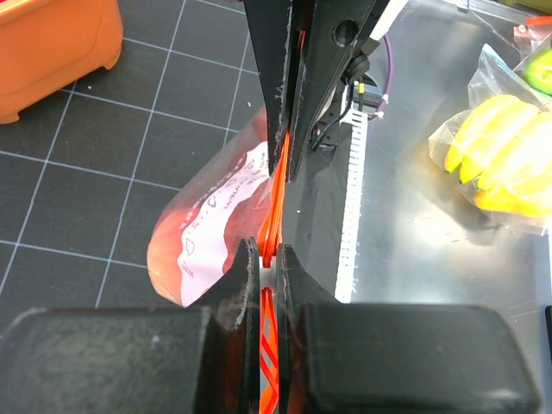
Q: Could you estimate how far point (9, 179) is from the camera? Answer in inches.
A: 16.5
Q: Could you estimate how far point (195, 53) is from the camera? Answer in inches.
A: 20.2
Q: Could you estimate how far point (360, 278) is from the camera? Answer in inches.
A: 18.9
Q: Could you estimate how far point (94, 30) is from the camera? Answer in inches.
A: 15.2
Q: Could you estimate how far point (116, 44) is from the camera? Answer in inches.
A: 17.3
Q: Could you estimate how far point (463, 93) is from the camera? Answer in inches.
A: 23.5
